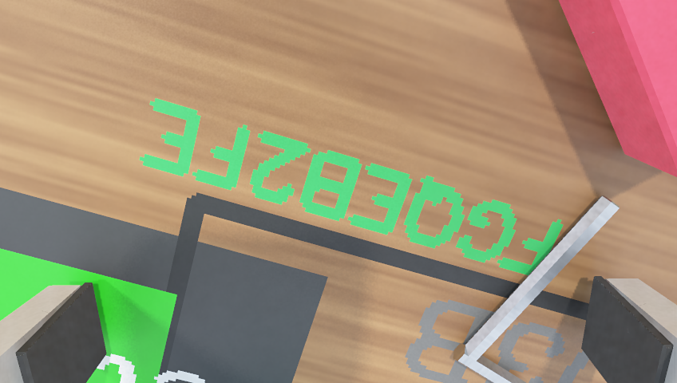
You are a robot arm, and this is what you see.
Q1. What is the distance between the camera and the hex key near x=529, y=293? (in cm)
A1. 9.5 centimeters.

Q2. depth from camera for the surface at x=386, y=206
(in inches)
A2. 3.6 inches.

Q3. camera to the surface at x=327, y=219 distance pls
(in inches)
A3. 3.7 inches.

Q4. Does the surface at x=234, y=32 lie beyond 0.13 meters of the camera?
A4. No.

